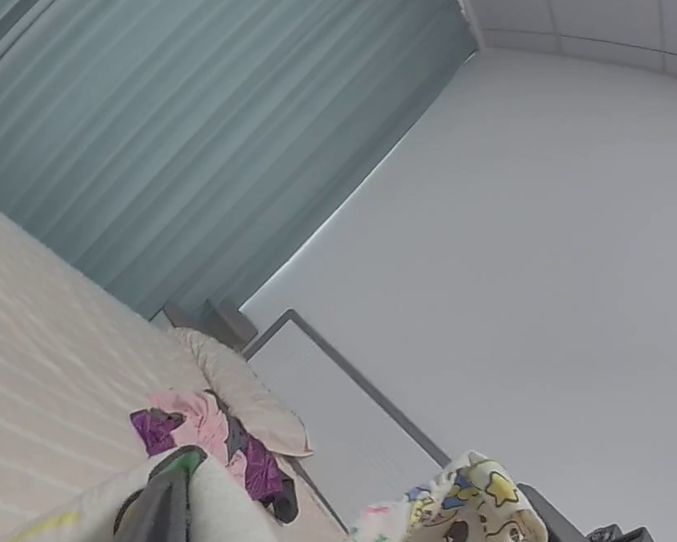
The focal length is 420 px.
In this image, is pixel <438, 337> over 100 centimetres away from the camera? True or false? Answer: True
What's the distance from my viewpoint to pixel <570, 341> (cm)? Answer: Roughly 153.1 centimetres
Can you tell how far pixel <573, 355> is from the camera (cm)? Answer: Roughly 150.1 centimetres
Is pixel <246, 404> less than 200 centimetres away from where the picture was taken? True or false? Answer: True
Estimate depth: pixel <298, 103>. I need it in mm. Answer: Roughly 2006 millimetres
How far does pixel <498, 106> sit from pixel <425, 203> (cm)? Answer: Roughly 74.2 centimetres
